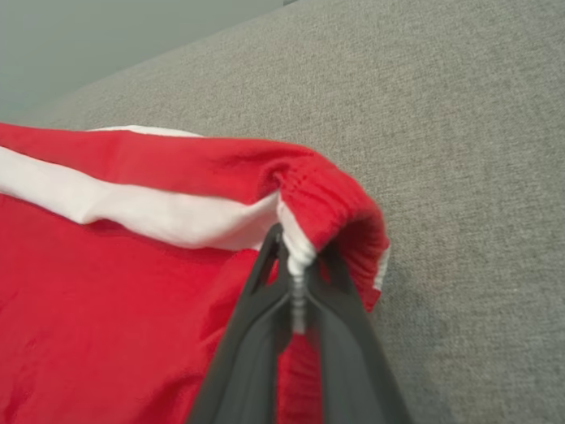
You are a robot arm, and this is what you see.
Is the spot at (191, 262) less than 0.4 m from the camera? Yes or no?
yes
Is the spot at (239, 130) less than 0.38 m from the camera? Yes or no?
yes
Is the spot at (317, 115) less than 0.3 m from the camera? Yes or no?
yes
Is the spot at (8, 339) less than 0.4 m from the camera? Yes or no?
yes
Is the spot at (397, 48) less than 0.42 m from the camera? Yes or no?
yes
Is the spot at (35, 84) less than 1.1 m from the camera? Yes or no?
yes
